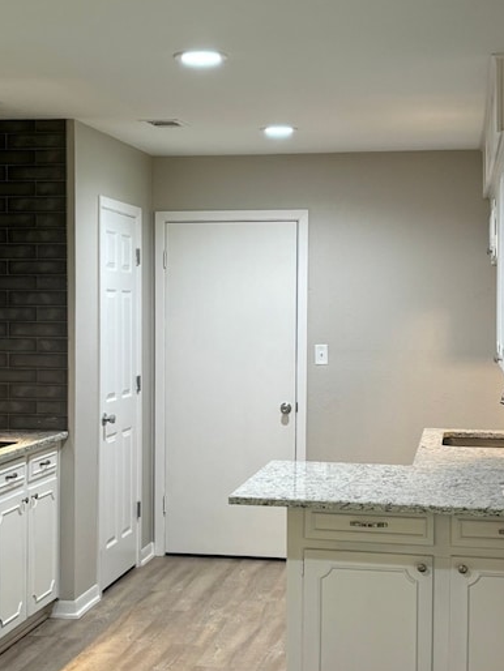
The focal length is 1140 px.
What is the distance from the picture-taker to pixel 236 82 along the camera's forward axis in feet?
14.8

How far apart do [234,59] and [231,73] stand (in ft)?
0.85

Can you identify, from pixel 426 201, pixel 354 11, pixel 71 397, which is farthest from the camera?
pixel 426 201

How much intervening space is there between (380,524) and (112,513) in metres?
2.60

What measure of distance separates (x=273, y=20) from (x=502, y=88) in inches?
36.0

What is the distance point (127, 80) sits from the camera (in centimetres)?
445

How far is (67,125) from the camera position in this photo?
542 centimetres

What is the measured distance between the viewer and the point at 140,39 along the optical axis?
3751 mm

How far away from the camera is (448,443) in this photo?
5.85 meters

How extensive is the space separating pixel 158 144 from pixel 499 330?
2.59 m

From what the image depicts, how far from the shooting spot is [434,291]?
21.7 ft

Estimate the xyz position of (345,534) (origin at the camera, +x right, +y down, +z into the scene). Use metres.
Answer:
(0.31, 0.67, 3.83)

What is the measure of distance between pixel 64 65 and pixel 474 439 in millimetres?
2968

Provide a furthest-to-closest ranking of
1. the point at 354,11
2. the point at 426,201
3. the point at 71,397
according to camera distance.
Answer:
the point at 426,201, the point at 71,397, the point at 354,11

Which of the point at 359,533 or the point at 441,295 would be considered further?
the point at 441,295

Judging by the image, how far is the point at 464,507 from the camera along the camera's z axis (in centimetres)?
366

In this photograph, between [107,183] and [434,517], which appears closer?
[434,517]

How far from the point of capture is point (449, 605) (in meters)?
3.75

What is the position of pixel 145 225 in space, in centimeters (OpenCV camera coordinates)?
(-63, -65, 672)

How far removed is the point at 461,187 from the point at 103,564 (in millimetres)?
2893

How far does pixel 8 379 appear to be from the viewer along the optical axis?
554cm

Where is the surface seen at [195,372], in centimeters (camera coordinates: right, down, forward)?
(-34, 22, 686)

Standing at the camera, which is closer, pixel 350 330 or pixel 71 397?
pixel 71 397
